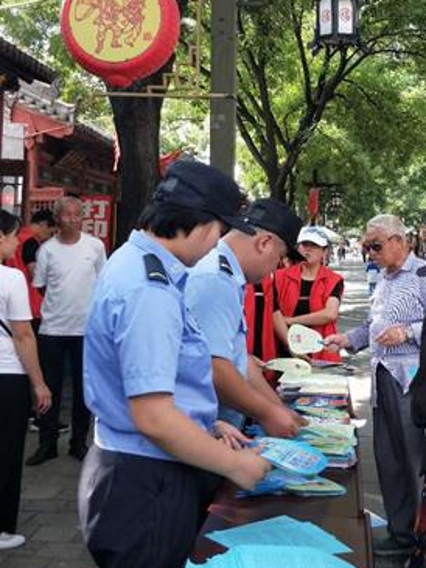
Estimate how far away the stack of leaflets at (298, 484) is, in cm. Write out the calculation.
Endpoints: (237, 491), (346, 491)
Physical size ~ 37.4 cm
Size in the image = 346 - 237 = 109 px
Focal length ~ 760 px
Distance from the camera = focal length * physical size / size in the image = 760 * 37.4 / 109 = 260.8 cm
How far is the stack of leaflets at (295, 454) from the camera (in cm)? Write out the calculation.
Endpoints: (255, 447), (327, 461)
Physical size ~ 25.8 cm
Size in the image = sqrt((327 - 255)**2 + (461 - 447)**2) = 73 px
Distance from the camera = focal length * physical size / size in the image = 760 * 25.8 / 73 = 268.6 cm
